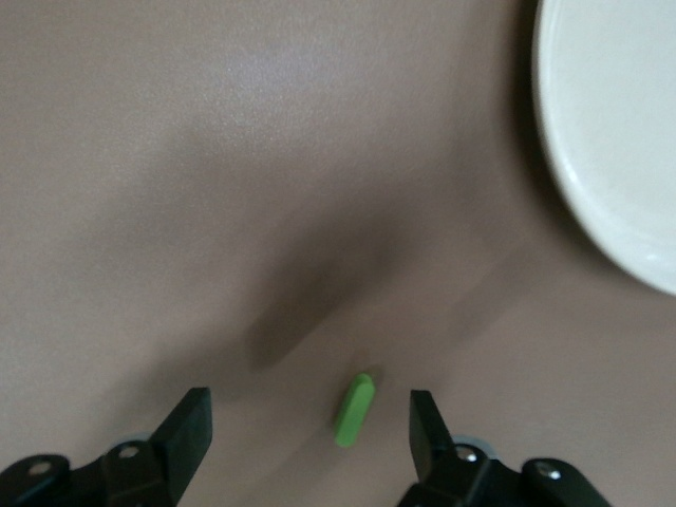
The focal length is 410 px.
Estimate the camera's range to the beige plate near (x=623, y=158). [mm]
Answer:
169
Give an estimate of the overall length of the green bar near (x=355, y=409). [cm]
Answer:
3.3
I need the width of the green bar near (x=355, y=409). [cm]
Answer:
1.2
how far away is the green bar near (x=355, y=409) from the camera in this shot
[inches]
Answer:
6.9
